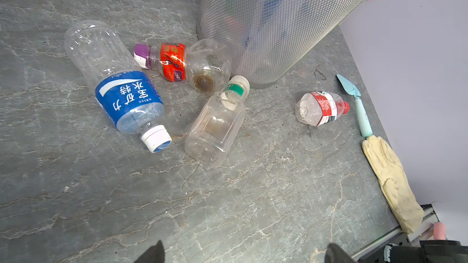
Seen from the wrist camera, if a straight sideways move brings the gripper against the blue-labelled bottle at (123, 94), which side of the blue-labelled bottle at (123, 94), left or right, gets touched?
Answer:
right
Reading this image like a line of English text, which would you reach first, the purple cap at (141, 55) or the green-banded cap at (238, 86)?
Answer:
the purple cap
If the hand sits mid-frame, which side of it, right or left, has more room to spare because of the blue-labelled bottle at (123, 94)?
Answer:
right
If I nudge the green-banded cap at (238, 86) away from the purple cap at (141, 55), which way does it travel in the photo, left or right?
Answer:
right
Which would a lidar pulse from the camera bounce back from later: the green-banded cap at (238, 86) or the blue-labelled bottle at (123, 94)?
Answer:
the green-banded cap
